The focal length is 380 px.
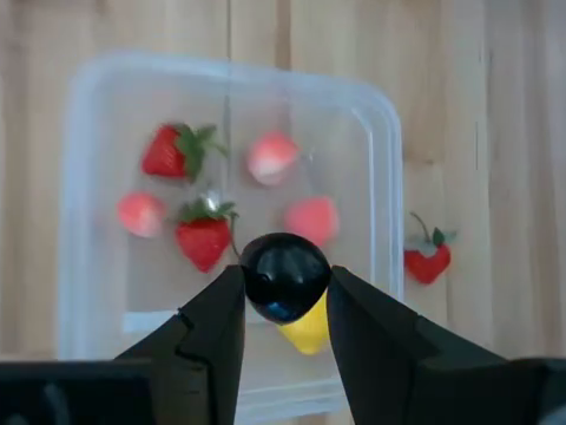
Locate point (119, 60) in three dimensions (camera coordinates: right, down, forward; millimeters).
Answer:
(-76, -71, 172)

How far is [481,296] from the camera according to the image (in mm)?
321

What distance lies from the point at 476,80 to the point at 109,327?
13.42 inches

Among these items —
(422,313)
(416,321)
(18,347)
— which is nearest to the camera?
(416,321)

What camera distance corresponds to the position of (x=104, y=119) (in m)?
0.225

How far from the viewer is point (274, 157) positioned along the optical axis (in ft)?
0.768

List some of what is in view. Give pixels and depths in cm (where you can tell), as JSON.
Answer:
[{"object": "tupperware", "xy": [94, 177]}, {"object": "dark berry", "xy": [282, 278], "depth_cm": 10.0}]

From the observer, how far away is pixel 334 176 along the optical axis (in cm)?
28.0

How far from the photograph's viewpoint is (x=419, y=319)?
0.248 feet

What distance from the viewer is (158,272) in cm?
23.0

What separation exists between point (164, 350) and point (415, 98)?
30.1 centimetres

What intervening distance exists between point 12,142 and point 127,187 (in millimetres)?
69

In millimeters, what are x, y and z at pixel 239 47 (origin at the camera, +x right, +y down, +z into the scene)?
(-30, -113, 261)

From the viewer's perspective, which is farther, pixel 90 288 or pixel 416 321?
pixel 90 288

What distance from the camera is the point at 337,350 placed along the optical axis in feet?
0.302

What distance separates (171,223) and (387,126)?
13.9cm

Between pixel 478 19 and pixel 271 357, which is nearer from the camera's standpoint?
pixel 271 357

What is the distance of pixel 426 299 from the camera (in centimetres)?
30.2
